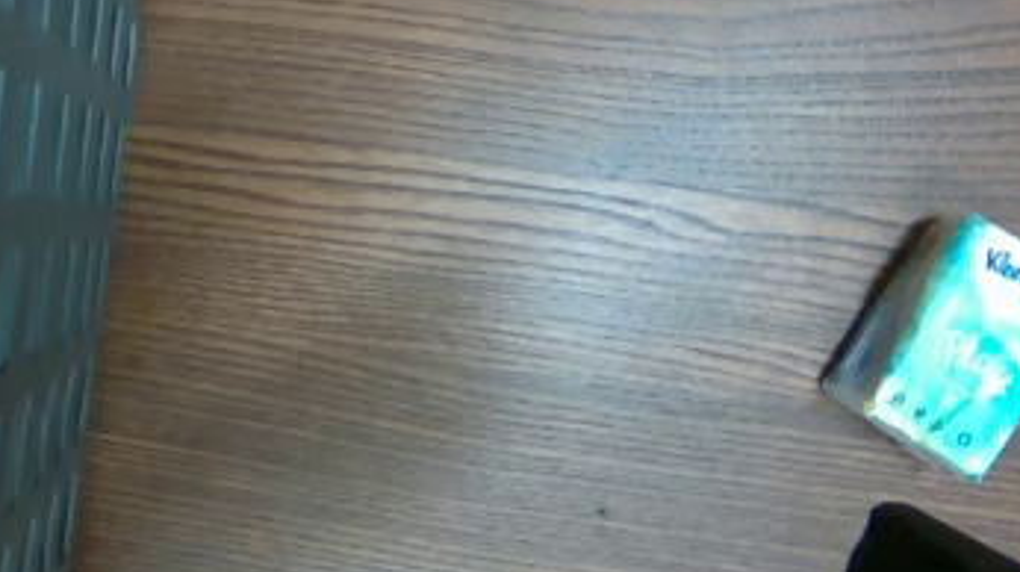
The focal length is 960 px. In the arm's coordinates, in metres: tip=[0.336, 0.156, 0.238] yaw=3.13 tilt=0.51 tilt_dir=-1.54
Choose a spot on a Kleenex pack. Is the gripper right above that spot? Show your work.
Kleenex pack: at (965, 334)
Spot straight below the gripper: (408, 334)
Gap right in the picture ~ 0.180 m
Gap up in the picture ~ 0.005 m
Picture right, in the arm's axes = (cos(yaw), sin(yaw)) = (cos(3.13), sin(3.13)) = (-1.000, 0.012)
Picture up, in the arm's axes = (-sin(yaw), cos(yaw)) = (-0.012, -1.000)
Move = gap right * picture right + gap up * picture up = 0.180 * (-1.000, 0.012) + 0.005 * (-0.012, -1.000) = (-0.180, -0.003) m
New position = tip + move = (0.336, 0.156) + (-0.180, -0.003) = (0.156, 0.153) m
Distance to move = sqrt((-0.180)**2 + (-0.003)**2) = 0.180 m
Lined up (within 0.02 m)? 0.180 >= 0.02, so no
